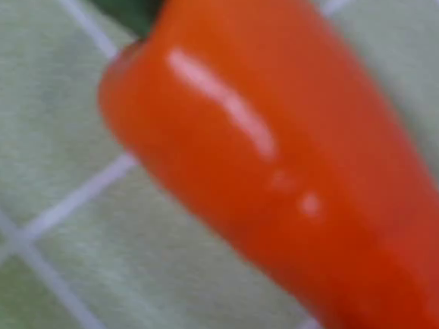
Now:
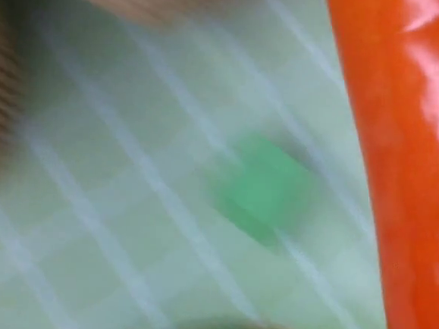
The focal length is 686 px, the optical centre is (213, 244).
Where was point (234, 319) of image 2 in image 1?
out of view
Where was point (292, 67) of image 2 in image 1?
out of view
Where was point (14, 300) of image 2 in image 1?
out of view
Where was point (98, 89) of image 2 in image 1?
out of view
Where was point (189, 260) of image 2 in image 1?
out of view
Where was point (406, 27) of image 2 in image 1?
moved
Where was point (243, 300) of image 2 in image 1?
out of view
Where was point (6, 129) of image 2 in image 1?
out of view
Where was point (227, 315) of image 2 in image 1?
out of view
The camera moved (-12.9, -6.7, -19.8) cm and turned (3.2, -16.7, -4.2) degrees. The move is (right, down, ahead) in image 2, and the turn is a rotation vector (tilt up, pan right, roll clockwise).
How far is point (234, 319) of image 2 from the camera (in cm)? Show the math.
Match in image 1: out of view, so can't triangulate
Estimated depth ≈ 33.4 cm
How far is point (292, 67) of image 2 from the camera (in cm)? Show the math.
Match in image 1: out of view, so can't triangulate
Estimated depth ≈ 37.7 cm
